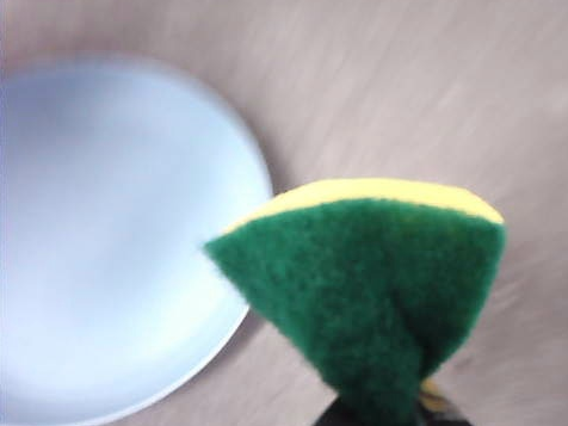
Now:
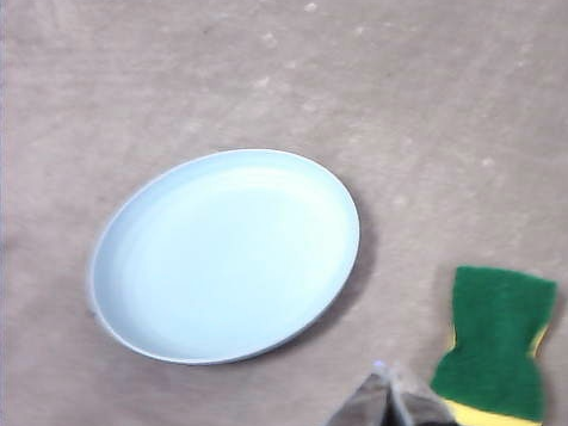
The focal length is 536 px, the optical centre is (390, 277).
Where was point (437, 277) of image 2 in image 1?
hidden
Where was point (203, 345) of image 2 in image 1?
[53, 390]
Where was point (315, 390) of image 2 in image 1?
out of view
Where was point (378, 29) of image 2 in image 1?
out of view
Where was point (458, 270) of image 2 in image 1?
hidden
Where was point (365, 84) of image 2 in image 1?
out of view
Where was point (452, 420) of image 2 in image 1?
on the gripper
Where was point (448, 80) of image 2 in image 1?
out of view
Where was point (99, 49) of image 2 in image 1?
out of view
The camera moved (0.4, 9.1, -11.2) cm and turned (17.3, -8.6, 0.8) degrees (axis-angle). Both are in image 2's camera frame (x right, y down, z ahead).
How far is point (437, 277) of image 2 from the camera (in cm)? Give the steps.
Match in image 1: hidden, so can't triangulate
Depth: about 40.2 cm
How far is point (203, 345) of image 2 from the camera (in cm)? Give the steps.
Match in image 1: (53, 390)
Lens distortion: small
With the camera's turn undone = (53, 390) rotated by (-17.3, 8.6, -0.8) degrees = (129, 563)
Shift in y = 563 - 345 = 218 px
Pixels from centre = 563 - 277 = 286 px
Depth = (focal length * move down - pixels from centre * move ahead) / shift = (536 * 9.1 - 286 * (-11.2)) / 218 = (4877.6 - (-3203.2)) / 218 = 8080.8 / 218 = 37.1 cm
